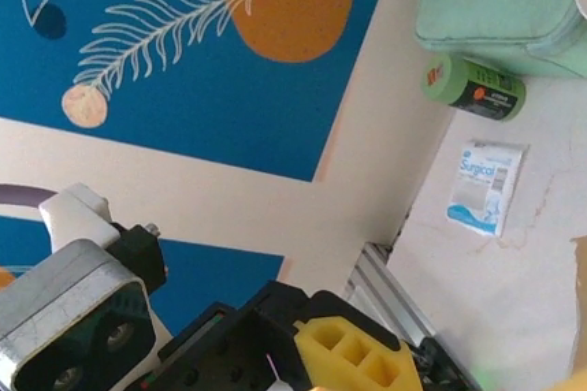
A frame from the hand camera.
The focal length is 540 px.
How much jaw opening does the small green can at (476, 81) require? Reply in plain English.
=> Around 1.8 inches across.
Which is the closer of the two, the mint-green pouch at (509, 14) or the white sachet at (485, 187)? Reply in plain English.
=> That would be the mint-green pouch.
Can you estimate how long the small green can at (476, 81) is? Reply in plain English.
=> It measures roughly 4.6 inches.
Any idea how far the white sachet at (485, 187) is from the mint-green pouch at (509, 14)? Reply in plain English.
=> It's about 7.5 inches.
